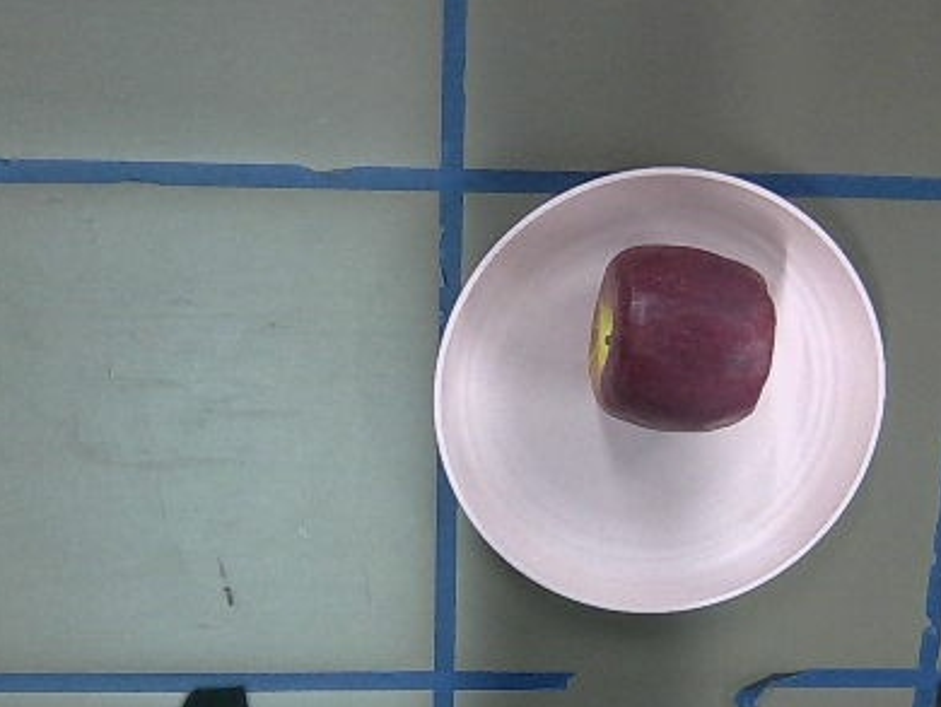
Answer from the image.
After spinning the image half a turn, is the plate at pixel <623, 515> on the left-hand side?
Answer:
Yes
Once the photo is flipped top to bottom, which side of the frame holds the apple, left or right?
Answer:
Right
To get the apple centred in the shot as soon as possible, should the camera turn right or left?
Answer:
Right
